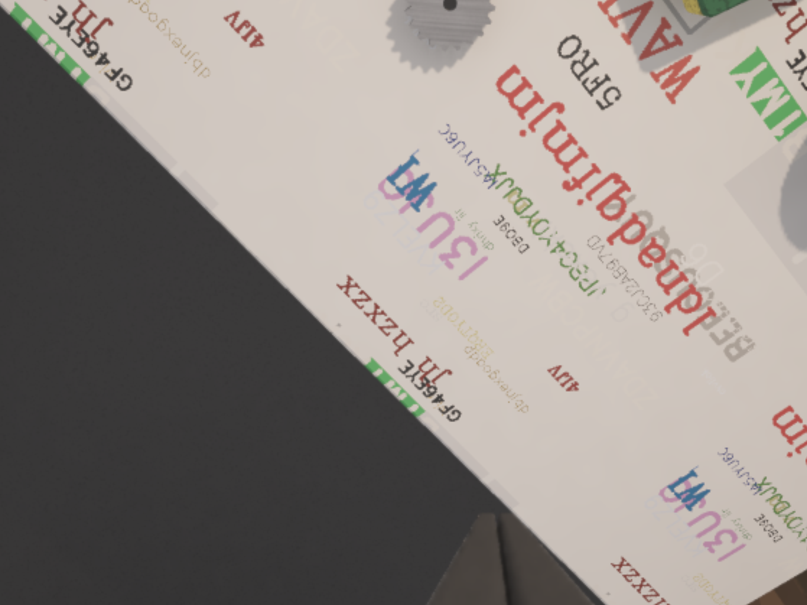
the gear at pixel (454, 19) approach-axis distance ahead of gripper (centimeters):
28
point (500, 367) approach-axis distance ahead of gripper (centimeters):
25
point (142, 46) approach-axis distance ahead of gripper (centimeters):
29
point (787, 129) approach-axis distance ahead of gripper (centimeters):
28
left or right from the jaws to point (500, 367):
right
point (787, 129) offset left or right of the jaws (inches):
6 right
